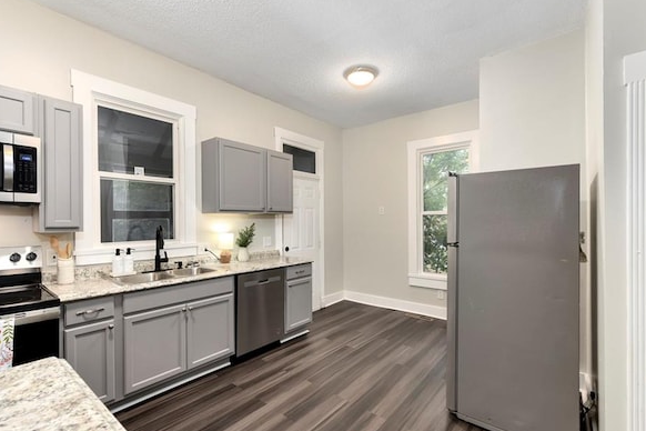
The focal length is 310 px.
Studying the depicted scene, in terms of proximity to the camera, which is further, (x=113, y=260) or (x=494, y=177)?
(x=113, y=260)

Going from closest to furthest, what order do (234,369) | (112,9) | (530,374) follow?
(530,374), (112,9), (234,369)

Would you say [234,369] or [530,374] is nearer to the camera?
[530,374]

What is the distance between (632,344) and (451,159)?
3.15 m

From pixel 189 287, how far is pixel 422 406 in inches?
80.1

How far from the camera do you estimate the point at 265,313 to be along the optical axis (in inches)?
122

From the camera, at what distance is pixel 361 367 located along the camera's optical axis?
2841 millimetres

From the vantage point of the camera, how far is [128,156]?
112 inches

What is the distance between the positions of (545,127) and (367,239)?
2820mm

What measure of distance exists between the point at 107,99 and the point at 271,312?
95.6 inches

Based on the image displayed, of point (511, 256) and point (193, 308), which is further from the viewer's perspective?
point (193, 308)

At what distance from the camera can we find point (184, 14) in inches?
94.2

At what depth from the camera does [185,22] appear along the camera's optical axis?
2.48 metres

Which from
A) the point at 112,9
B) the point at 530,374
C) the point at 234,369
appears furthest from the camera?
the point at 234,369

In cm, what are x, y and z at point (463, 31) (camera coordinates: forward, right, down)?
(260, 117, -153)

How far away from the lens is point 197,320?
8.38 feet

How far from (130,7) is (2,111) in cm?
112

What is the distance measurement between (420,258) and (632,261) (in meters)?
3.03

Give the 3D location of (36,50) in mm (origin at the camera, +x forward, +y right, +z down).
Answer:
(2274, -2083, -1193)

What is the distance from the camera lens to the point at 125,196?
2.83 metres

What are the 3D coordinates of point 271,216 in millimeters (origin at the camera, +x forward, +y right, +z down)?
(4047, -676, 14)

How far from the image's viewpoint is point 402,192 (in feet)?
15.1

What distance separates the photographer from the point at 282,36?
2664 mm
